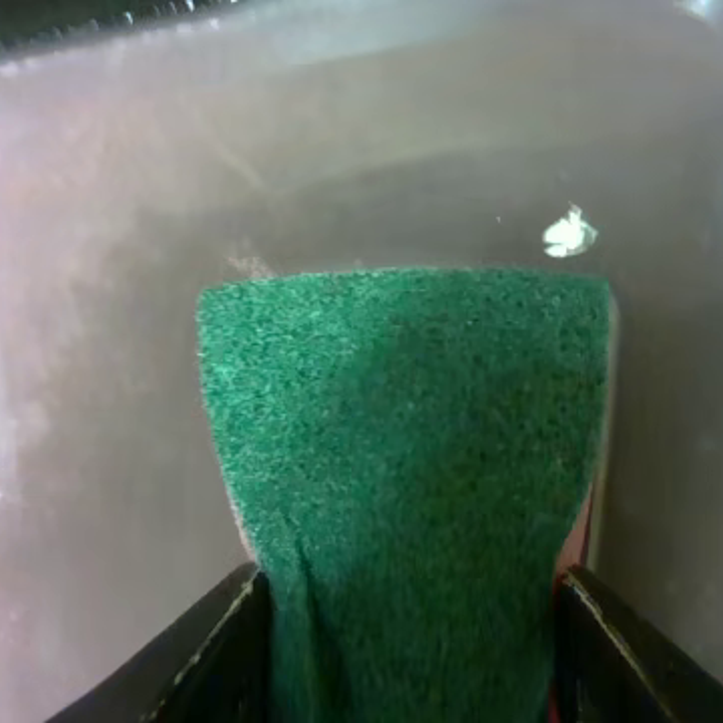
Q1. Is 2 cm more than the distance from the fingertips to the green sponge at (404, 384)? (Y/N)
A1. N

